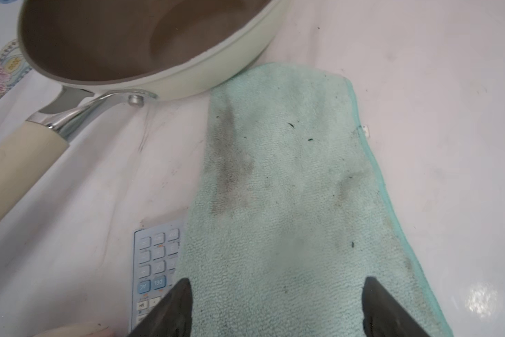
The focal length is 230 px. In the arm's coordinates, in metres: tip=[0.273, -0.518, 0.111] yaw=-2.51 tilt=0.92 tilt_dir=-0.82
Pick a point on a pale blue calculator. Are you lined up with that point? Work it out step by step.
Pale blue calculator: at (156, 266)
Spot straight below the gripper: (299, 285)
Error right in the picture ≈ -0.114 m
Error up in the picture ≈ 0.014 m
Picture right, in the arm's axes = (cos(yaw), sin(yaw)) = (cos(-2.51), sin(-2.51)) = (-0.807, -0.590)
Picture up, in the arm's axes = (-sin(yaw), cos(yaw)) = (0.590, -0.807)
Move = error right * picture right + error up * picture up = -0.114 * (-0.807, -0.590) + 0.014 * (0.590, -0.807) = (0.100, 0.056) m
Target = tip + move = (0.273, -0.518) + (0.100, 0.056) = (0.373, -0.462) m
Length of the move = sqrt(0.100^2 + 0.056^2) = 0.115 m
Lined up (within 0.02 m)? 0.115 >= 0.02, so no
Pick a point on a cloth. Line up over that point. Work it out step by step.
Cloth: at (291, 191)
Spot straight below the gripper: (299, 285)
Error right in the picture ≈ -0.003 m
Error up in the picture ≈ 0.070 m
Picture right, in the arm's axes = (cos(yaw), sin(yaw)) = (cos(-2.51), sin(-2.51)) = (-0.807, -0.590)
Picture up, in the arm's axes = (-sin(yaw), cos(yaw)) = (0.590, -0.807)
Move = error right * picture right + error up * picture up = -0.003 * (-0.807, -0.590) + 0.070 * (0.590, -0.807) = (0.044, -0.055) m
Target = tip + move = (0.273, -0.518) + (0.044, -0.055) = (0.317, -0.573) m
Length of the move = sqrt(0.044^2 + (-0.055)^2) = 0.070 m
Lined up to begin with (within 0.02 m)? 0.070 >= 0.02, so no
